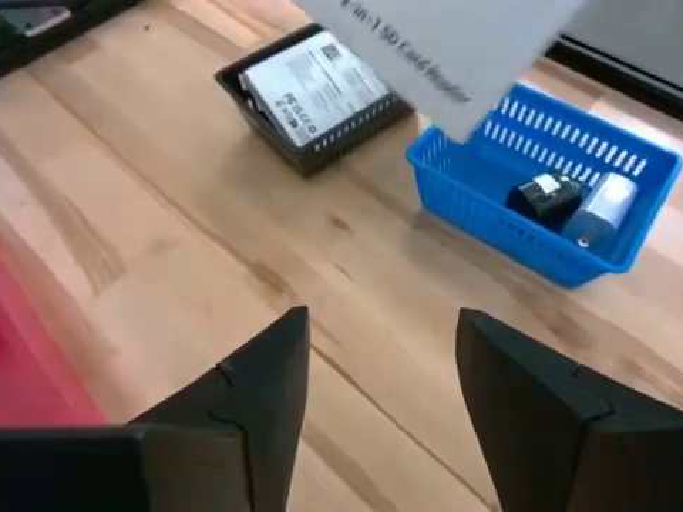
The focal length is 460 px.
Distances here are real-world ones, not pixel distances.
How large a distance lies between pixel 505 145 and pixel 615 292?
0.139 meters

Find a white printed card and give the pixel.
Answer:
(443, 50)

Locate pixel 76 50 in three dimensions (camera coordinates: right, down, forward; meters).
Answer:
(-0.272, -0.210, 0.472)

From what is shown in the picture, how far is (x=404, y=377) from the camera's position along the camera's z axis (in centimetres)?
29.4

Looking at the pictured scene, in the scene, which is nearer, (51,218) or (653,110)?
(51,218)

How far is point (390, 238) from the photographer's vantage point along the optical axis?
0.346 metres

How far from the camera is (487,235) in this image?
32.6 cm

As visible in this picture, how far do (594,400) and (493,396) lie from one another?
0.024 metres

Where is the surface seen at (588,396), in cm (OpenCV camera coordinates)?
(3.6, 2.0, 6.6)

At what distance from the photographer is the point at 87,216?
1.198ft

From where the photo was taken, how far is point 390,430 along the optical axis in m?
0.279

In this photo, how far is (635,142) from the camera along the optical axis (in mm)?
312

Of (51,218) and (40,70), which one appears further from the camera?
(40,70)

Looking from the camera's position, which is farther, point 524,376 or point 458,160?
point 458,160

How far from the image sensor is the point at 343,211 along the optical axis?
0.361 meters

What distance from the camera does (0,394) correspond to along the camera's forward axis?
296mm

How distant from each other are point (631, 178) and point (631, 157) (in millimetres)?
16

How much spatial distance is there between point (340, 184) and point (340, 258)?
2.70 inches

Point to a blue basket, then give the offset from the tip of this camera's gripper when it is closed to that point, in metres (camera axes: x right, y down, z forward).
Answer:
(542, 179), offset (0.130, -0.072, 0.215)
